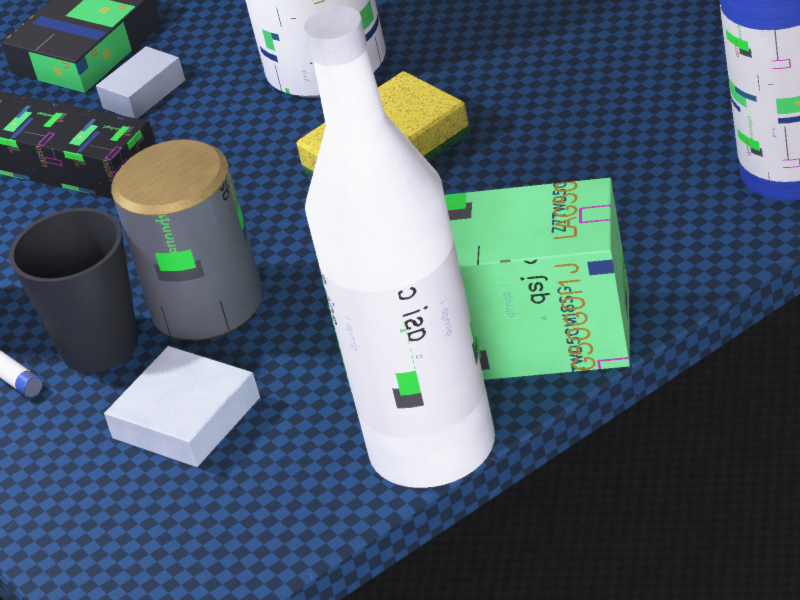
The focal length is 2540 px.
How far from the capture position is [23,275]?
1559mm

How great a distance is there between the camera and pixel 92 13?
188.4 cm

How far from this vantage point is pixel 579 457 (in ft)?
7.904

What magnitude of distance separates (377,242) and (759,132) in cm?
33.9

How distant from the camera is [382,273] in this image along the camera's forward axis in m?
1.373

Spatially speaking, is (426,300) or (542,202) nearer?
(426,300)

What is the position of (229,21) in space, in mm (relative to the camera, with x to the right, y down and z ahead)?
(-127, -208, 1896)

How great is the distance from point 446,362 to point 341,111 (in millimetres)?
172

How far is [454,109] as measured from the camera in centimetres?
171.3

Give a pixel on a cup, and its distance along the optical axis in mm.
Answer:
(79, 286), 1554 mm

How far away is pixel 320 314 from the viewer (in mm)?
1614

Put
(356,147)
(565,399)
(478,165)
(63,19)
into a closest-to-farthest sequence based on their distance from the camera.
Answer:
(356,147) < (565,399) < (478,165) < (63,19)

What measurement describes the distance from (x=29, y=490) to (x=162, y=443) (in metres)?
0.086

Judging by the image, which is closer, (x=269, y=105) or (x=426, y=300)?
(x=426, y=300)

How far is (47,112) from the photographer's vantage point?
178.2 centimetres

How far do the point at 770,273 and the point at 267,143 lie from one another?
39.0 centimetres

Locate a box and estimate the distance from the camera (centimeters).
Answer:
[78, 40], 185.9 centimeters

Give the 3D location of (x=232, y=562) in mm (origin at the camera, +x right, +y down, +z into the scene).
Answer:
(-96, 150, 1457)

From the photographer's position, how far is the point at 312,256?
5.450ft
